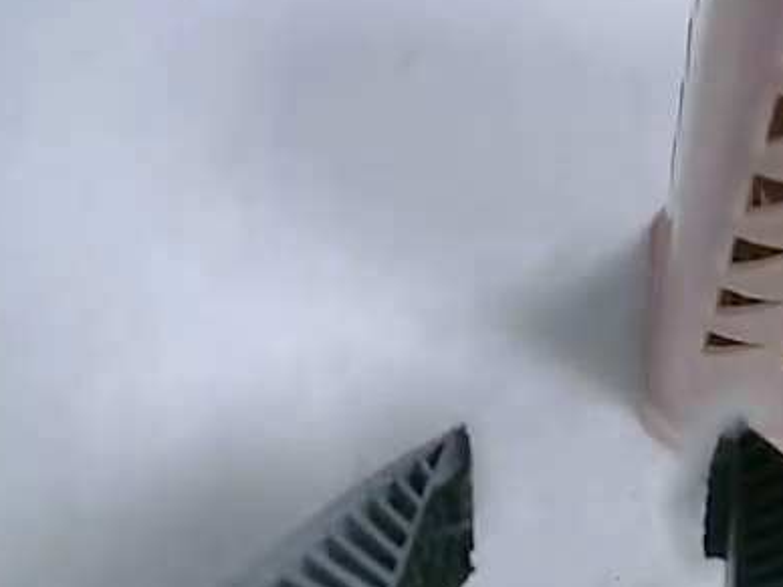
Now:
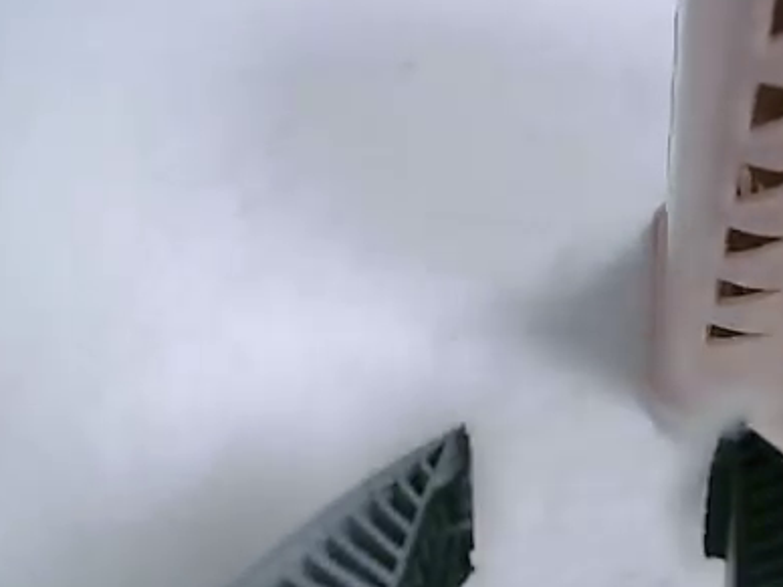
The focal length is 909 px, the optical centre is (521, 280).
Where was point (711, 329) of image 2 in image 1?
[709, 337]
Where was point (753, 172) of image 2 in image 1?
[763, 184]
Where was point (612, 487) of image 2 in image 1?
[600, 490]
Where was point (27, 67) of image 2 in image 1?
[25, 41]
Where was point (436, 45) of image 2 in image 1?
[441, 40]
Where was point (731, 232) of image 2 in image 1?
[738, 243]
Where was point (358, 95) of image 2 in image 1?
[360, 87]
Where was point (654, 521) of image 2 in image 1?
[641, 526]
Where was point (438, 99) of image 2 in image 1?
[441, 95]
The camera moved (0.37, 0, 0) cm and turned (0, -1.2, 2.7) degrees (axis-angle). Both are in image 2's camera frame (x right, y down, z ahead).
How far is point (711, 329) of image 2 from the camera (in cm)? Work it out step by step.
Same point in image 1: (709, 337)
Lens distortion: small
With the camera's turn undone = (709, 337) rotated by (0, 1.2, -2.7) degrees = (731, 328)
Disparity in x = 731 - 711 = 20 px
Pixels from centre = 731 - 521 = 210 px
Depth = (focal length * move right - pixels from centre * move ahead) / disparity = (909 * 0.37 - 210 * 0) / 20 = (336.33 - 0) / 20 = 336.33 / 20 = 16.8 cm
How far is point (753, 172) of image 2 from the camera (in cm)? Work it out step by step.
Same point in image 1: (763, 184)
Lens distortion: small
With the camera's turn undone = (763, 184) rotated by (0, 1.2, -2.7) degrees = (779, 172)
Disparity in x = 779 - 753 = 26 px
Pixels from centre = 779 - 521 = 258 px
Depth = (focal length * move right - pixels from centre * move ahead) / disparity = (909 * 0.37 - 258 * 0) / 26 = (336.33 - 0) / 26 = 336.33 / 26 = 12.9 cm
